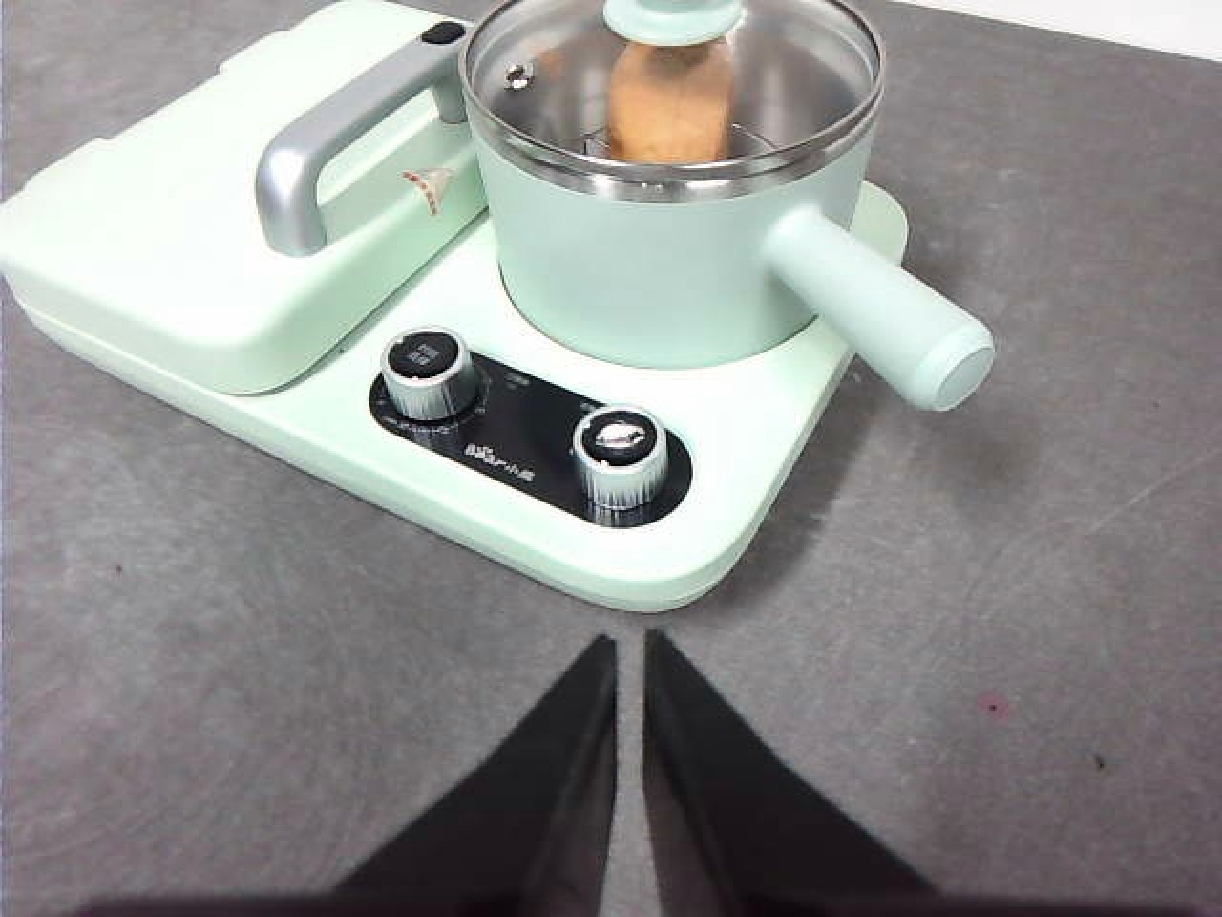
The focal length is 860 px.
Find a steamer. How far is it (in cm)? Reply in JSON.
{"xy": [659, 249], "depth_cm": 30.2}
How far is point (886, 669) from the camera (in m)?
0.324
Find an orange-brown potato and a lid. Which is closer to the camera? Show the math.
Orange-brown potato: pixel (671, 102), depth ≈ 32.1 cm
Lid: pixel (764, 86), depth ≈ 36.8 cm
Depths: 32.1 < 36.8
Closer: orange-brown potato
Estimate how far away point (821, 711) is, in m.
0.314
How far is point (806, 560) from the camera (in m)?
0.355
